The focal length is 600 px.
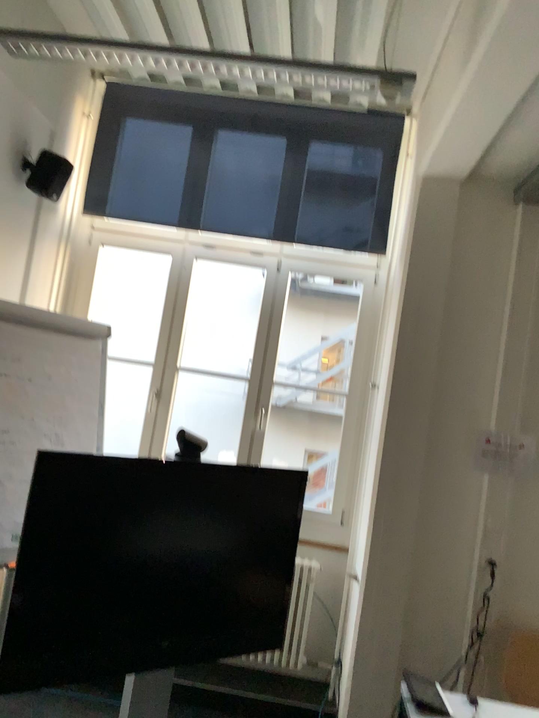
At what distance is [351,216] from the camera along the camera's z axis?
3.58 meters

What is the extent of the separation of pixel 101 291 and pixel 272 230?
170 cm

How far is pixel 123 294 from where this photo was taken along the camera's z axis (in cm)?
453

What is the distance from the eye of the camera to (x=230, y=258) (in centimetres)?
378

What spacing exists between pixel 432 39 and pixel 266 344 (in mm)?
1874

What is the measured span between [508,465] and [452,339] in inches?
27.5

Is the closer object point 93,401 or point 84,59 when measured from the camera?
point 84,59

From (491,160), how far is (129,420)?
2.50 meters

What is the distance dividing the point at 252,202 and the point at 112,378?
1.39 m

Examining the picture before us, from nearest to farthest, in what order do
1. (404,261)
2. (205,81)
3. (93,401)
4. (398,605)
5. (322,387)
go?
(205,81) < (93,401) < (398,605) < (404,261) < (322,387)

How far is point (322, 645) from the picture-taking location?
3.54 metres

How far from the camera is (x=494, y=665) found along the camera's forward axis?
2.91m

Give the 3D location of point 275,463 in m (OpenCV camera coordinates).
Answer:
(0.04, 0.69, 3.71)

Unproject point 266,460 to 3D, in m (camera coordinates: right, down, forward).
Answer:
(-0.01, 0.68, 3.71)

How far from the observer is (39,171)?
9.77 feet

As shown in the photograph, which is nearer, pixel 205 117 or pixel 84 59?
pixel 84 59

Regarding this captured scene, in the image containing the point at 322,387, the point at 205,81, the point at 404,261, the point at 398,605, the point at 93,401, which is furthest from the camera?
the point at 322,387

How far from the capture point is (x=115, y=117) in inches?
156

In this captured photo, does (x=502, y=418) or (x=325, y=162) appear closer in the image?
(x=502, y=418)

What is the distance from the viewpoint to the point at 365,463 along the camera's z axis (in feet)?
11.3

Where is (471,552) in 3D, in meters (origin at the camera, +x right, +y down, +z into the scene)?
(1.03, 1.02, 3.03)

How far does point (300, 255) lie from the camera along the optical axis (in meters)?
3.64

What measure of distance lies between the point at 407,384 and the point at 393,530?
2.47 feet
